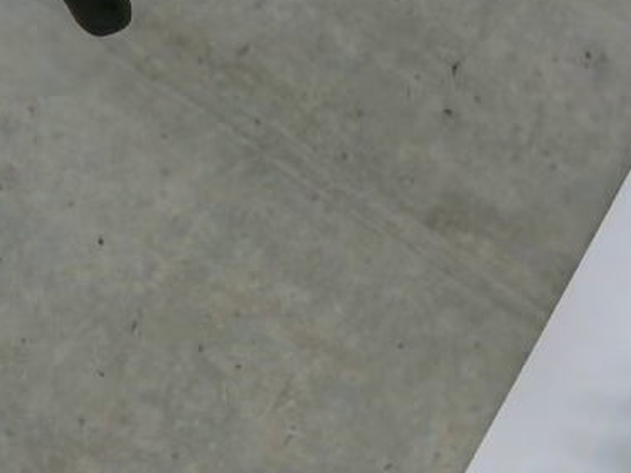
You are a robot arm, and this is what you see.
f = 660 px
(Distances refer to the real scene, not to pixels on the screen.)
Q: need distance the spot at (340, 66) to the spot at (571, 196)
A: about 0.215 metres
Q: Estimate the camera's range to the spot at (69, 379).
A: about 0.489 metres
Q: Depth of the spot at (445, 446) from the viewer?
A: about 0.493 metres
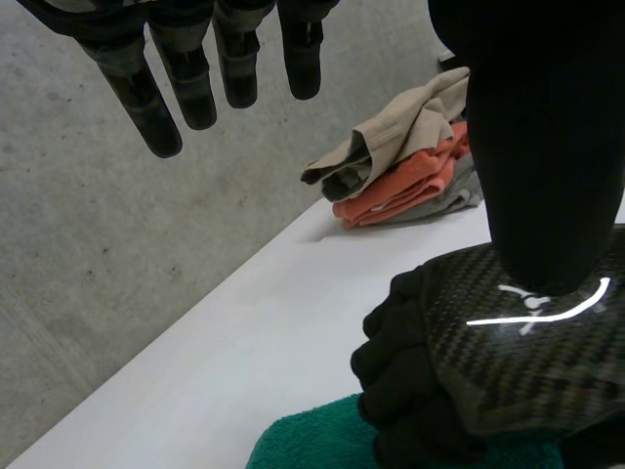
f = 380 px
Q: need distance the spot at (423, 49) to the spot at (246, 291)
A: about 1.304 metres
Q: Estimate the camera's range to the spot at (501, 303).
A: about 0.164 metres
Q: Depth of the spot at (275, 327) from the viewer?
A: about 0.493 metres
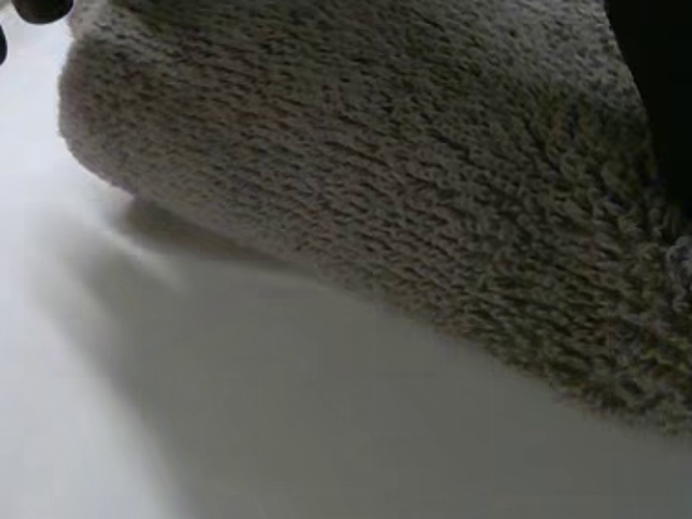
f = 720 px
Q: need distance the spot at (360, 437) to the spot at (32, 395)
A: about 0.087 metres
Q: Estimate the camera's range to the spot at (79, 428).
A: about 0.161 metres
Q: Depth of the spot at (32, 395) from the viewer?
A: about 0.174 metres
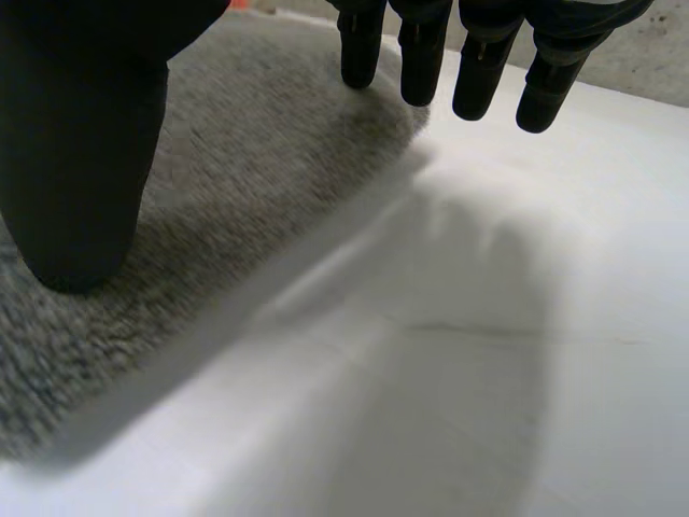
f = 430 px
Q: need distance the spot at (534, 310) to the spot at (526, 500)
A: about 0.071 metres
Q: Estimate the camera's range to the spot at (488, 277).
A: about 0.167 metres
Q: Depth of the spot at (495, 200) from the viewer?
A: about 0.219 metres
